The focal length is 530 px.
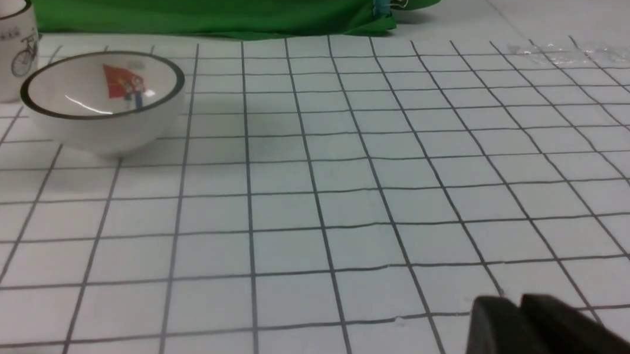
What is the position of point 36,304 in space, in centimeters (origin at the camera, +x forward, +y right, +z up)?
(29.5, -15.3, -7.0)

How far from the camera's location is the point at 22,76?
46.3 cm

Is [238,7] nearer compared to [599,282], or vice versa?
[599,282]

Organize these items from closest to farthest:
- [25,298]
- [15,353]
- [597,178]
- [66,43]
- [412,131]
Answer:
1. [15,353]
2. [25,298]
3. [597,178]
4. [412,131]
5. [66,43]

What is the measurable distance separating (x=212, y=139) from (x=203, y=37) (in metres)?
0.218

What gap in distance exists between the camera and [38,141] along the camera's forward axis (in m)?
0.428

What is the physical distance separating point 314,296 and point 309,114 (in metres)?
0.216

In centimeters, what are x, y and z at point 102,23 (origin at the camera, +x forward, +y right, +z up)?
(60.4, -23.5, 17.0)

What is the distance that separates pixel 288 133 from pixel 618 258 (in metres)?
0.260

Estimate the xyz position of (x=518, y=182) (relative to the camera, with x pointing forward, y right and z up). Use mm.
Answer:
(408, 155, -4)

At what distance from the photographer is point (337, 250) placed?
0.339 metres

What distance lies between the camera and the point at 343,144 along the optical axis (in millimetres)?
445

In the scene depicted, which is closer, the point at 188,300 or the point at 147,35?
the point at 188,300

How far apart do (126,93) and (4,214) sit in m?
0.141

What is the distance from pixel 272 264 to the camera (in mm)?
328

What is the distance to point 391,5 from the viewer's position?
63.6cm

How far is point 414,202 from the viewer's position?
0.382 m

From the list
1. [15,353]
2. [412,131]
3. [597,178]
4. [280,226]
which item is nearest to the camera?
[15,353]

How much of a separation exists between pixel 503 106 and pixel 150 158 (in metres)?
0.323

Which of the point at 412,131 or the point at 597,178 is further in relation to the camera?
the point at 412,131

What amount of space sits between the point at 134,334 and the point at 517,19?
633mm

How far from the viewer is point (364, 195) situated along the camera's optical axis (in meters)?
0.388

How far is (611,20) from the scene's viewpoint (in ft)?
2.388
